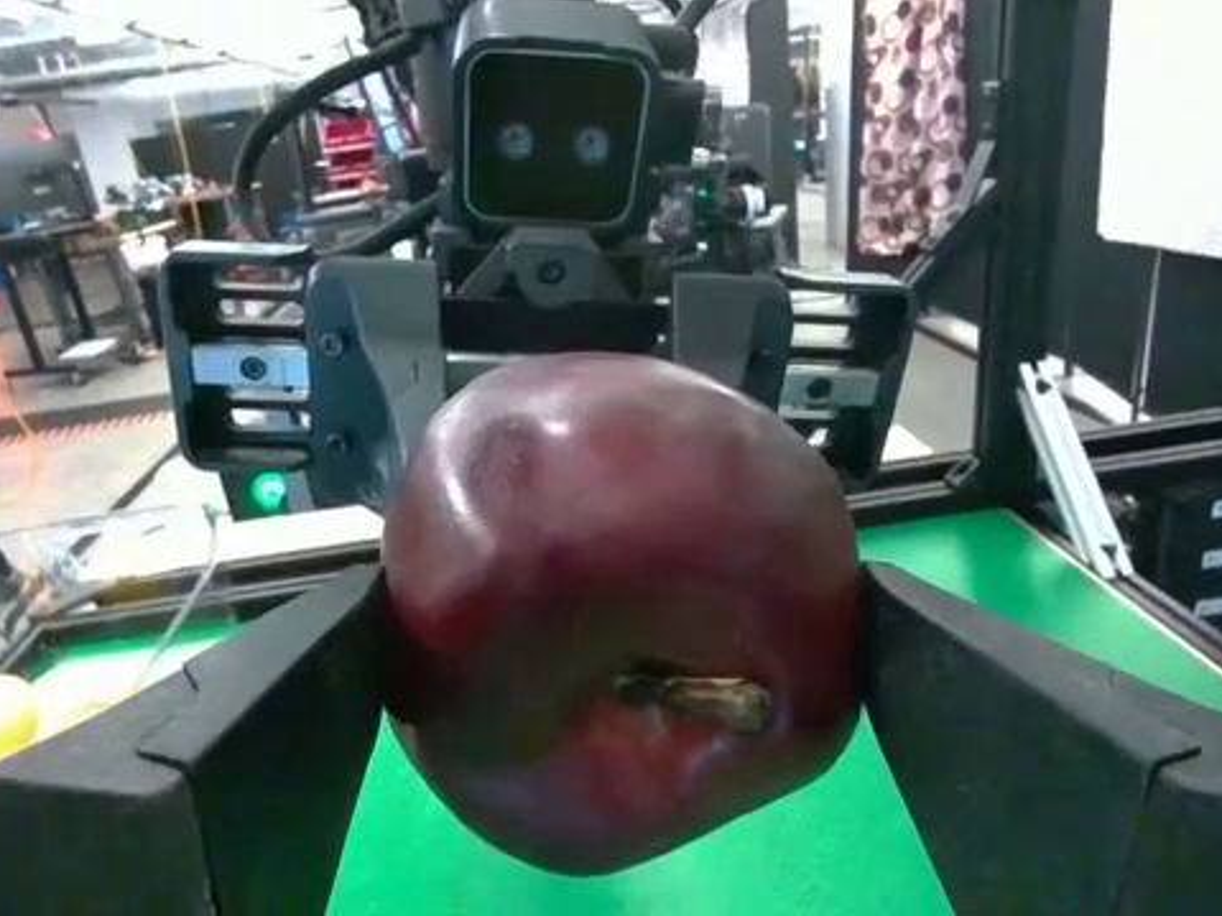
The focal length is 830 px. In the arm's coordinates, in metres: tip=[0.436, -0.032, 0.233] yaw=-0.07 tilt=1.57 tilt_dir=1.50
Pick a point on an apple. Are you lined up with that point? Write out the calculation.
Apple: pixel (626, 562)
Where the gripper would land if lowered straight down: (630, 608)
Offset right in the picture ≈ -0.001 m
Offset up in the picture ≈ -0.020 m, ignoring height (the point only appears above the landing spot because of the viewpoint)
Picture right, in the arm's axes = (cos(yaw), sin(yaw)) = (cos(-0.07), sin(-0.07)) = (0.998, -0.070)
Picture up, in the arm's axes = (-sin(yaw), cos(yaw)) = (0.070, 0.998)
Move = offset right * picture right + offset up * picture up = -0.001 * (0.998, -0.070) + (-0.020) * (0.070, 0.998) = (-0.002, -0.020) m
New position = tip + move = (0.436, -0.032) + (-0.002, -0.020) = (0.434, -0.052) m
Length of the move = sqrt((-0.002)^2 + (-0.020)^2) = 0.02010 m
Lined up (within 0.02 m)? 0.02010 >= 0.02, so no
